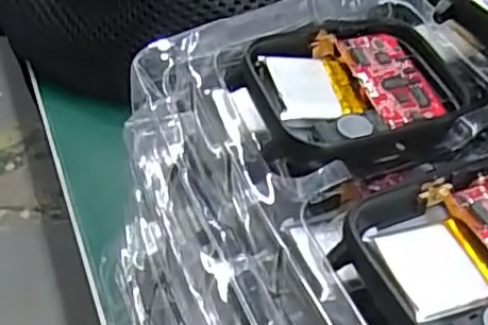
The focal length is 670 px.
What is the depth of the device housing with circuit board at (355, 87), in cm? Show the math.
Opposite edges: (250, 97), (466, 97)
True span ≈ 4.6 cm
Span in the image = 466 - 250 = 216 px
Depth = focal length · true span / span in the image = 670 · 4.6 / 216 = 14.3 cm
